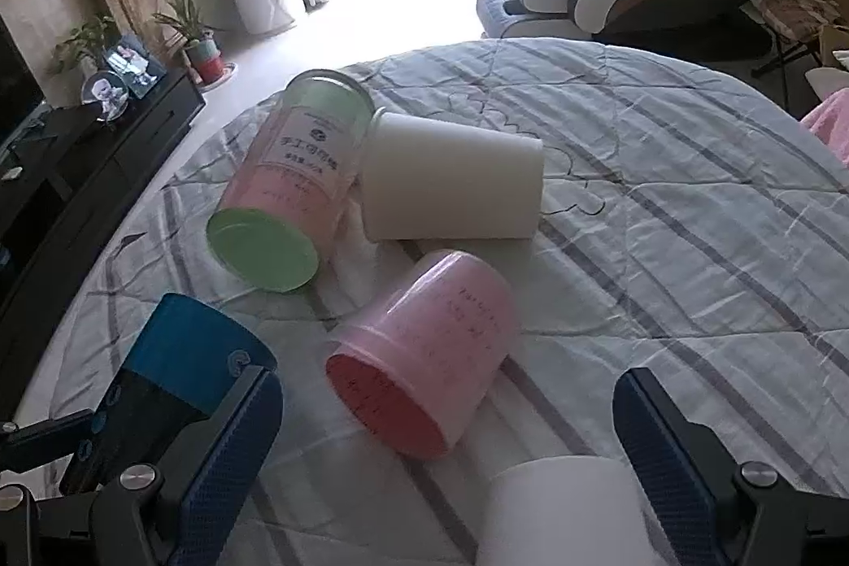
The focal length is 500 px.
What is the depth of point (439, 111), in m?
0.353
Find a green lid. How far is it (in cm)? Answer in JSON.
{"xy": [259, 246], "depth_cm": 24.0}
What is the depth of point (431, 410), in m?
0.162
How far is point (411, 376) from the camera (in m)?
0.162
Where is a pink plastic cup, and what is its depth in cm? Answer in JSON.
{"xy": [416, 360], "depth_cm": 16.5}
